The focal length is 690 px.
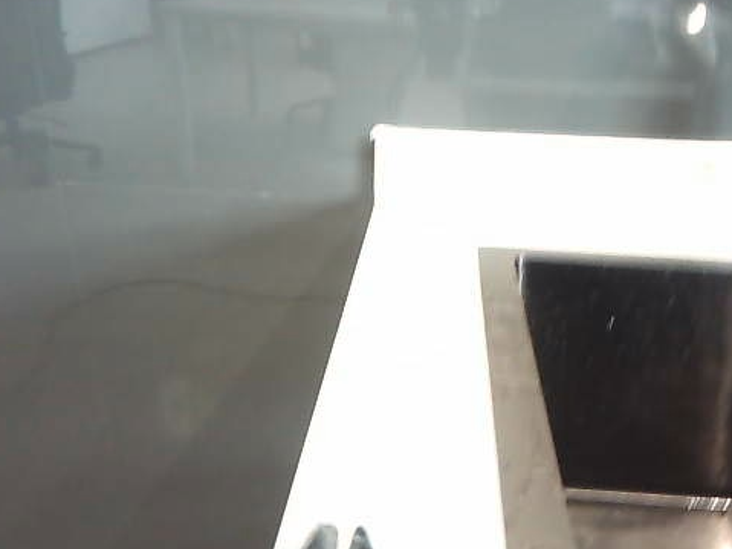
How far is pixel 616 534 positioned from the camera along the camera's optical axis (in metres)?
0.512

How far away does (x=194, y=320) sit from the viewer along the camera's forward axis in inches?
27.37

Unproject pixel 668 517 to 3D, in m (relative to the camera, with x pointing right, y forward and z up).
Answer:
(0.234, 0.527, -0.188)

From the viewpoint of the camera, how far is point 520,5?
1.818 feet

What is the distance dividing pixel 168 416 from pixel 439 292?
432 millimetres

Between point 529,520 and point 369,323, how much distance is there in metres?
0.158

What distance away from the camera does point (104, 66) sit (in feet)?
1.987

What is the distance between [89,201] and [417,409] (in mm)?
463

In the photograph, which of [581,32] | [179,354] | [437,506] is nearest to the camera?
[437,506]

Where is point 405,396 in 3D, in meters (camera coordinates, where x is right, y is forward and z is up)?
(0.018, 0.315, -0.056)

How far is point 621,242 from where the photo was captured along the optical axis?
0.525m

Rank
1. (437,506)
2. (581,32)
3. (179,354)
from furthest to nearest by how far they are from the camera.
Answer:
(179,354) > (581,32) > (437,506)

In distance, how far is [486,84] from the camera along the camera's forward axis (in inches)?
22.94

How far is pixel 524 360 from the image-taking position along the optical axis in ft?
1.139

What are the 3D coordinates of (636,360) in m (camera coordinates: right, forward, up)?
(0.197, 0.496, -0.063)

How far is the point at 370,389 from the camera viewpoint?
0.319 m

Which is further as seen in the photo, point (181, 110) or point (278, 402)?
point (278, 402)

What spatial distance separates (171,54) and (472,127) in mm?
262

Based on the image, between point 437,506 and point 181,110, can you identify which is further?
point 181,110

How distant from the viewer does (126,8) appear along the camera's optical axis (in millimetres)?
584

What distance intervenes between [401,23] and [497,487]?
420mm

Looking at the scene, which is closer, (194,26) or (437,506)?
(437,506)

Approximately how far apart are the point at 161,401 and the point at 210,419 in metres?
0.053
